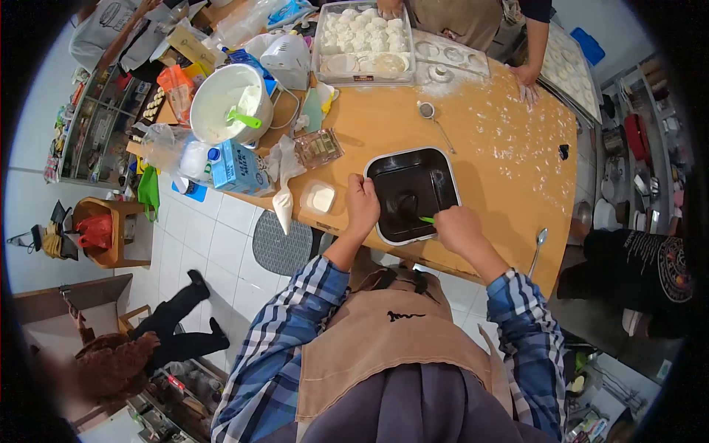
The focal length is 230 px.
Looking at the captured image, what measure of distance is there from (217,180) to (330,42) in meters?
0.513

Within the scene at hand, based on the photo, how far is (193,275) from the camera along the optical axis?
4.283ft

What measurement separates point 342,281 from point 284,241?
560 millimetres

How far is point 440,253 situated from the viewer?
1.780ft

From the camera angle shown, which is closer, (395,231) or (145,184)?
(395,231)

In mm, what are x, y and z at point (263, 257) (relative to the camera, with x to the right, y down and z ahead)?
(-368, 139, 859)

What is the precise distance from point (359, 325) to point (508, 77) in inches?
32.26

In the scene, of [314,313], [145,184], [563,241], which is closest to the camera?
[314,313]

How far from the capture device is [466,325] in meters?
1.157

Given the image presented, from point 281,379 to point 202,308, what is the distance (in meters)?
1.614

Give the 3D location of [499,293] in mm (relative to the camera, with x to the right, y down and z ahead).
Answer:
(218, 106, 279)

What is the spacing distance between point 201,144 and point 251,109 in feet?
0.525

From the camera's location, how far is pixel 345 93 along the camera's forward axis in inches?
21.58

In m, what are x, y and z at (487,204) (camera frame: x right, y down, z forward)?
(0.345, -0.047, 0.519)

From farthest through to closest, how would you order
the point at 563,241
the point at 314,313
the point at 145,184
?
the point at 145,184 > the point at 563,241 > the point at 314,313

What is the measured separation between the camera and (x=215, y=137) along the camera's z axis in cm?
47.9

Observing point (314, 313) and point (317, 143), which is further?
point (317, 143)

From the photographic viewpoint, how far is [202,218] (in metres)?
1.341

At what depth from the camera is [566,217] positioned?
0.480 m

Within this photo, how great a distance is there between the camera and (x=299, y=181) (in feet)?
1.813

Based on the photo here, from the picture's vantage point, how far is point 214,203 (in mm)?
1324

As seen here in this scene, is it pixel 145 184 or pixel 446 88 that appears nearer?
pixel 446 88

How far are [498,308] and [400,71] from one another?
0.603 m
